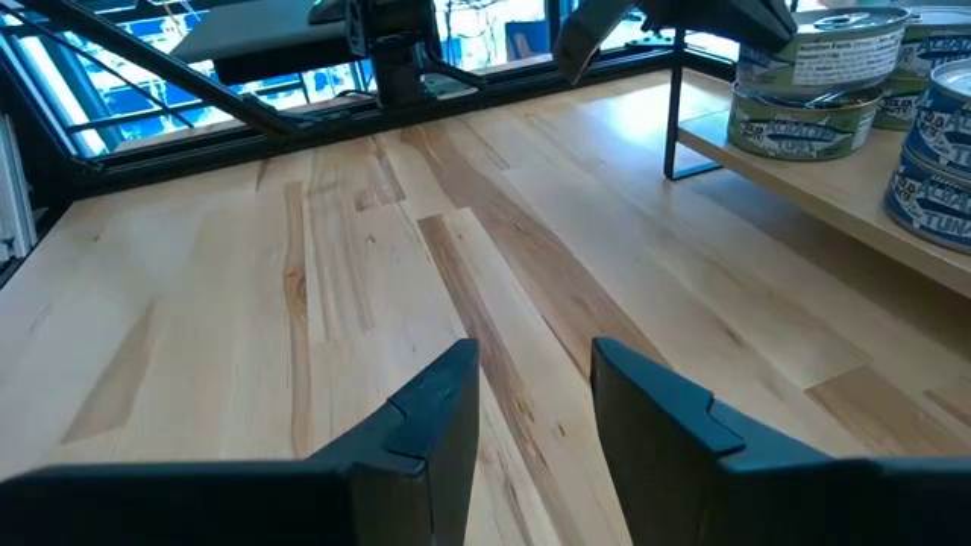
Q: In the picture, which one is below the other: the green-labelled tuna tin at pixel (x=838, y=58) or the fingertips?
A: The fingertips
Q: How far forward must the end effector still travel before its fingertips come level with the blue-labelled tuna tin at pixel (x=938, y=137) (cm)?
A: About 13.0 cm
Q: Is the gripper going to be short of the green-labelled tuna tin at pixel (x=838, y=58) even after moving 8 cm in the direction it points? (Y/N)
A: Y
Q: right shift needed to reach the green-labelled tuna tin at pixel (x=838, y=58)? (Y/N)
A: Y
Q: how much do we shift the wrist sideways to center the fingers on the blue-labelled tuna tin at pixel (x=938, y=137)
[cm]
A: Right: 18.5 cm
